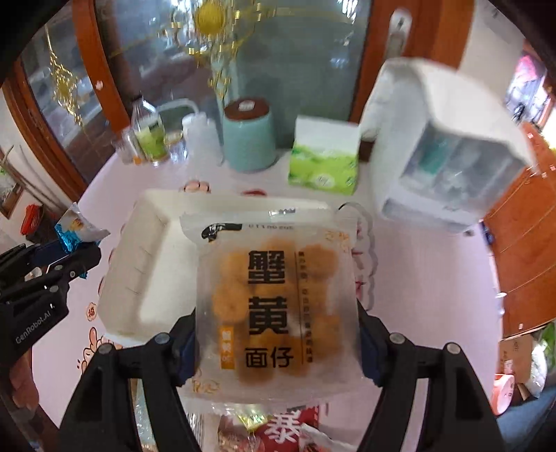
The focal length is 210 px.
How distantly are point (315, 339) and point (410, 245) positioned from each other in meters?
0.365

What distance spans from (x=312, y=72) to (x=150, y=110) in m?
0.364

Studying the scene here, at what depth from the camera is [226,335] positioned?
81mm

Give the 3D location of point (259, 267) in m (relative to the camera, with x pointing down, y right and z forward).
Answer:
(0.013, -0.009, 0.094)

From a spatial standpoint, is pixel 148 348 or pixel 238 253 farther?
pixel 238 253

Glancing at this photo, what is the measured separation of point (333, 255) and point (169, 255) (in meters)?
0.329

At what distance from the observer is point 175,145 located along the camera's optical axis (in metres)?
0.426

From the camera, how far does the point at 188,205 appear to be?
32.7 centimetres

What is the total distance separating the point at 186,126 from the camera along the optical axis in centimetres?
39.4

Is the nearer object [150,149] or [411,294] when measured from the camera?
[411,294]

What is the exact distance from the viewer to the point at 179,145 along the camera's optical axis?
0.432m

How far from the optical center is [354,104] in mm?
364

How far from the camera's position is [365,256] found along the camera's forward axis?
0.345 m

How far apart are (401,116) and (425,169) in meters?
0.090

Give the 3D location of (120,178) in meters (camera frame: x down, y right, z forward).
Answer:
(-0.166, -0.438, 0.449)

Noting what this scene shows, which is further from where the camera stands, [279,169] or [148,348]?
[279,169]

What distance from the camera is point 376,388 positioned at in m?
0.239
